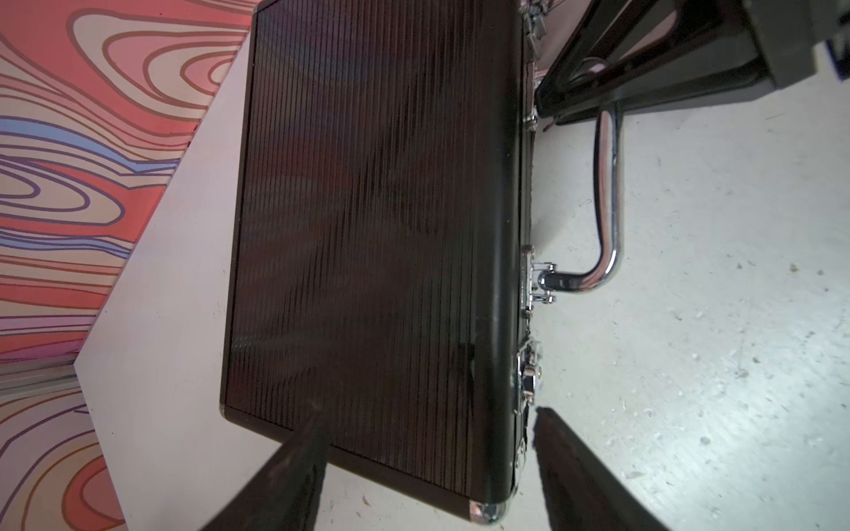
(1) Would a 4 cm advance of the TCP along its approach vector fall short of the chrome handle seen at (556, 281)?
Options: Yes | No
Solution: Yes
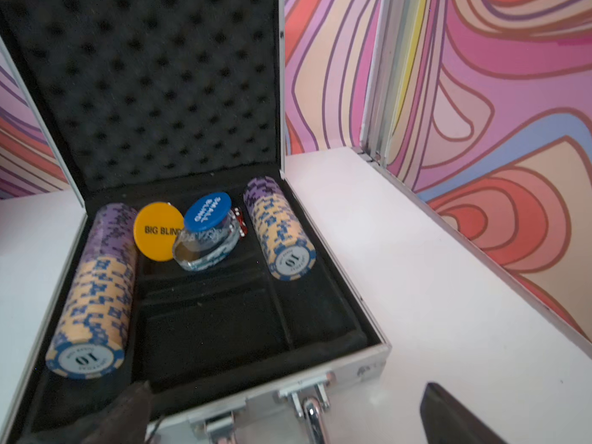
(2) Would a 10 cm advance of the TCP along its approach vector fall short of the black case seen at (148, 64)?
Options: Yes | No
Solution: Yes
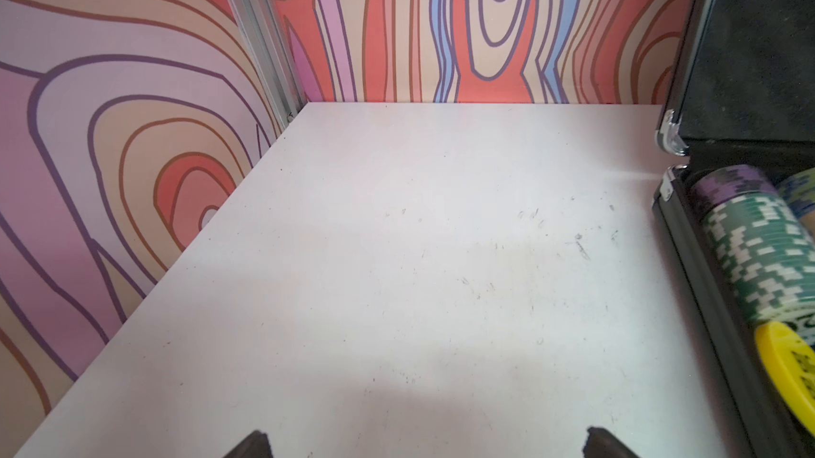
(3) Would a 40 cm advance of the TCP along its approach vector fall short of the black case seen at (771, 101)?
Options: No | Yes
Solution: No
